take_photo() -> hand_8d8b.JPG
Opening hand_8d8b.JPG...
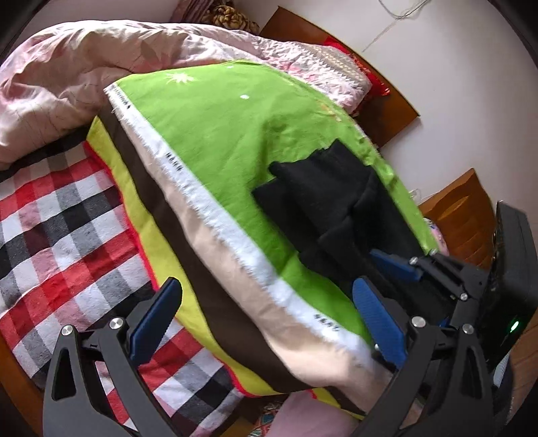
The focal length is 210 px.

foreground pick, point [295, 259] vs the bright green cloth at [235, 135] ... point [295, 259]
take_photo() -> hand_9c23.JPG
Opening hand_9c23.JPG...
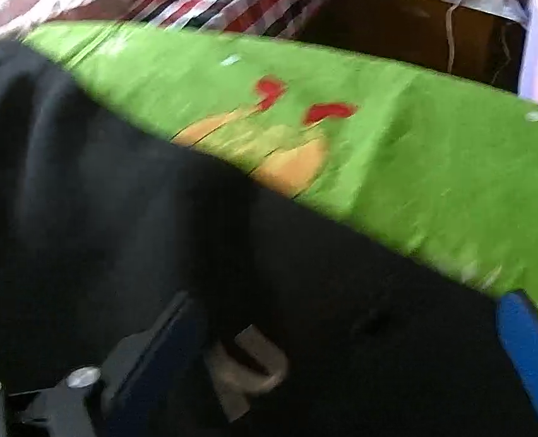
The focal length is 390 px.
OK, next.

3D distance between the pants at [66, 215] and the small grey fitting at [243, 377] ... 0.150 meters
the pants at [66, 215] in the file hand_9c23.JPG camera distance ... 0.213 meters
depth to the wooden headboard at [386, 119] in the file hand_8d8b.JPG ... 1.246 meters
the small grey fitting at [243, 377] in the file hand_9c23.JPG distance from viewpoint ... 0.134 meters
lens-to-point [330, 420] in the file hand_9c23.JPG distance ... 0.127 meters
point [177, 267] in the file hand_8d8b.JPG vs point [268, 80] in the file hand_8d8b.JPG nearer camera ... point [177, 267] in the file hand_8d8b.JPG
